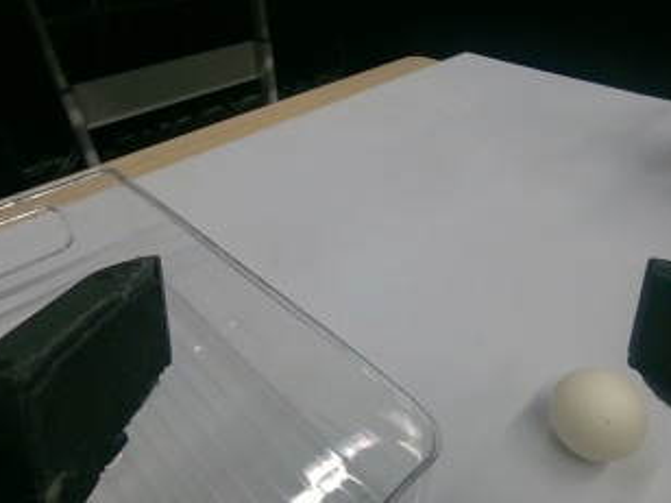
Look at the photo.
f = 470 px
Before I do anything, I need to know how wide the white ball is. (Unit: millimeters) A rough figure will do. Leave out the unit.
39
